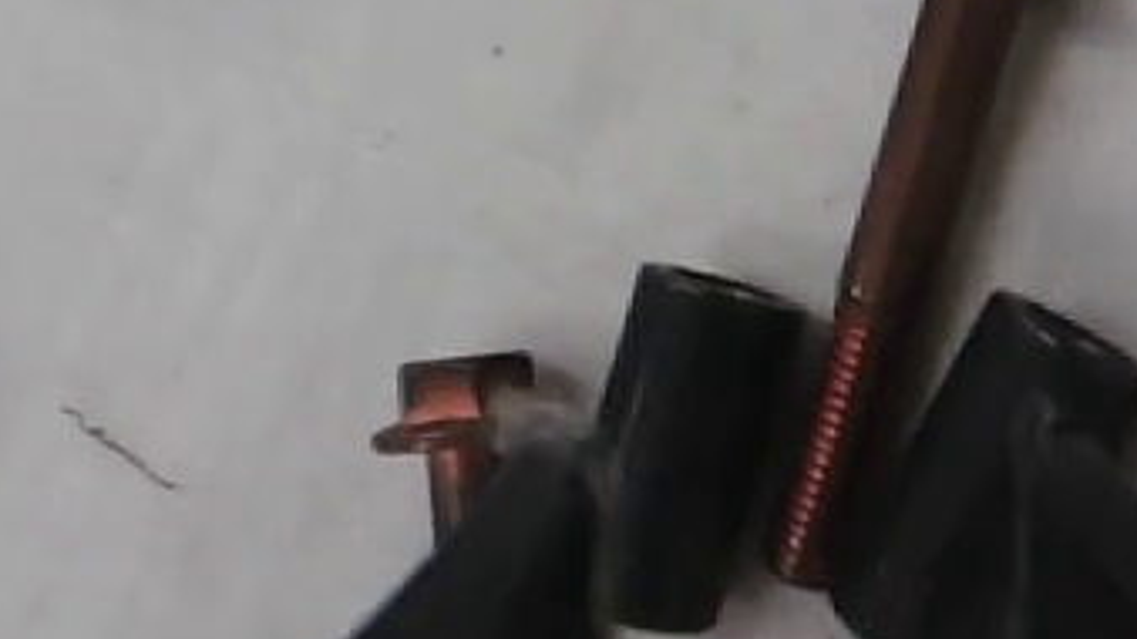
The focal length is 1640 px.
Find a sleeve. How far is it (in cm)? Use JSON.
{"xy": [698, 445], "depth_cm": 16.2}
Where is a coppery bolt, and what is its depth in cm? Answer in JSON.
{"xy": [923, 216], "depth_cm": 16.3}
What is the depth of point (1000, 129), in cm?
17.0
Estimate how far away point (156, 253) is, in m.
0.213
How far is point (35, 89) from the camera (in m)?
0.226
